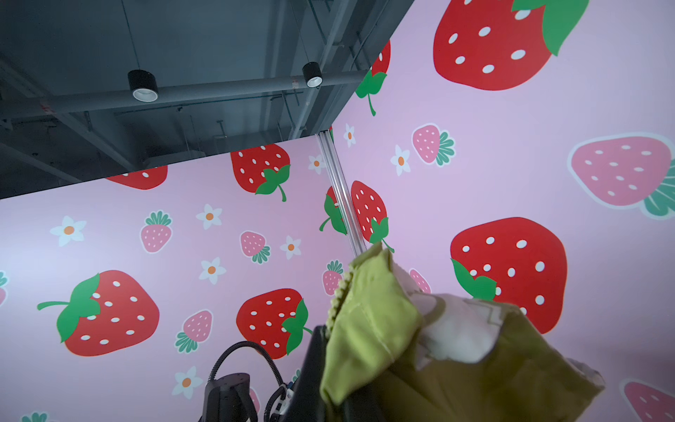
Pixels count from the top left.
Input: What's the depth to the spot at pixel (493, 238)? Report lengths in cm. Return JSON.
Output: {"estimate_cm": 37.1}
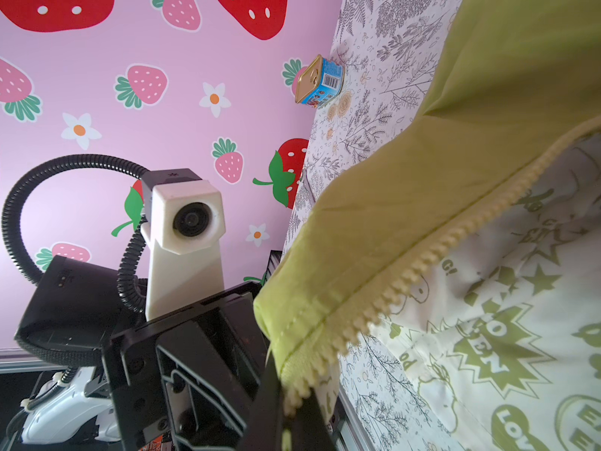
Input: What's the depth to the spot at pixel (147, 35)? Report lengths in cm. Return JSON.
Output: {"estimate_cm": 44.5}
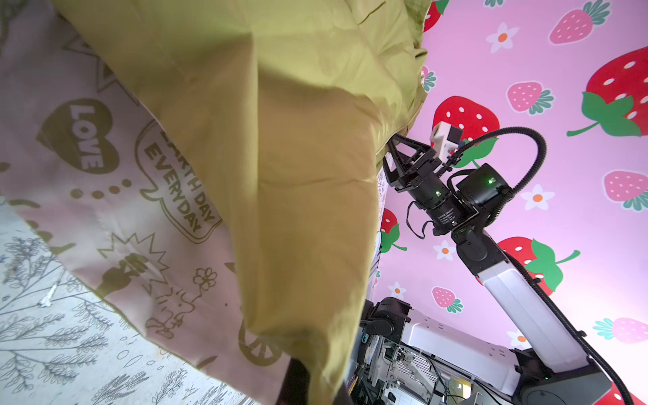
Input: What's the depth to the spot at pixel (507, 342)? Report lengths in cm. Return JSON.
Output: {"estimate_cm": 64.6}
